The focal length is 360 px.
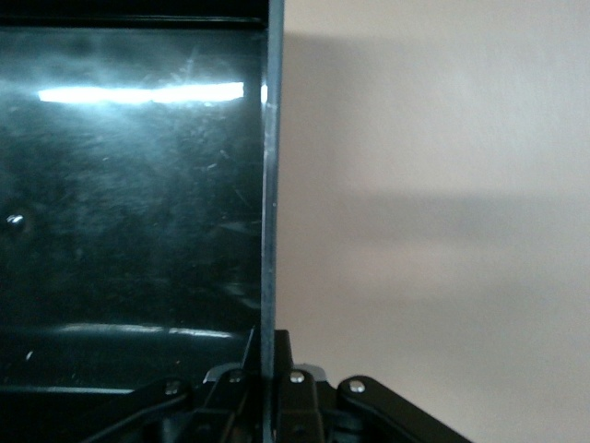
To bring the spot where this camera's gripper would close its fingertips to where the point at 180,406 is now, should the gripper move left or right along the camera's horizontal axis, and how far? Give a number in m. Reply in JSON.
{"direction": "left", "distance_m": 0.024}

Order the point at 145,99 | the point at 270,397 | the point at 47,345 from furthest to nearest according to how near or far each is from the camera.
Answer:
the point at 47,345, the point at 145,99, the point at 270,397

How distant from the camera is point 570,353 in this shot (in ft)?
0.797

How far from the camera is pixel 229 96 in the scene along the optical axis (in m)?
0.189

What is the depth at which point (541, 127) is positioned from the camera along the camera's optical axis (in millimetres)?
212

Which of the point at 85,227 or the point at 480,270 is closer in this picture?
the point at 85,227

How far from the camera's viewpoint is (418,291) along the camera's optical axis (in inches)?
9.09

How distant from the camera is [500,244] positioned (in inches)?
8.90

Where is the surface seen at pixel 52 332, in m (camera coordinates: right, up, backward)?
(-0.152, -0.068, -0.219)

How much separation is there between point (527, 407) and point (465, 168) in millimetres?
179

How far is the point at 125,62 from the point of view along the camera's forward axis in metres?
0.187

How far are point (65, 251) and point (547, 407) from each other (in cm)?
33.8

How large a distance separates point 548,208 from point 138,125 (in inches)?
9.86

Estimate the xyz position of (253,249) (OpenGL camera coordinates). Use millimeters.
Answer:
(-26, -16, -208)

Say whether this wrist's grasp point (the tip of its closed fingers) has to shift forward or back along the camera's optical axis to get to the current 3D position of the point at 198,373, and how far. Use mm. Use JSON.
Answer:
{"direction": "forward", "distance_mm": 54}

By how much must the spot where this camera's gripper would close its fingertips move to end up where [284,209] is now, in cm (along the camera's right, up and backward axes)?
(0.3, 6.8, -5.4)

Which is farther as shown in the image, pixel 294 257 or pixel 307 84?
pixel 294 257

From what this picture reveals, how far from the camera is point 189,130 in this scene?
0.637ft

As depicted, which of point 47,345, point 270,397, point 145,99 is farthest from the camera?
point 47,345

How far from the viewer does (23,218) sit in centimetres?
20.7

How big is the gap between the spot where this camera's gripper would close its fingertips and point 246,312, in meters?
0.054

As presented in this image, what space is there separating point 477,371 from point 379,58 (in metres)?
0.215

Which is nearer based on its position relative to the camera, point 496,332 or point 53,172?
point 53,172

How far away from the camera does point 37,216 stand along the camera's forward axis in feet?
0.677

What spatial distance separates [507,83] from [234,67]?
157mm

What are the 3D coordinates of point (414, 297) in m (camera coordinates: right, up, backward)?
(0.076, -0.049, -0.232)

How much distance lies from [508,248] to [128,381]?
0.254 metres
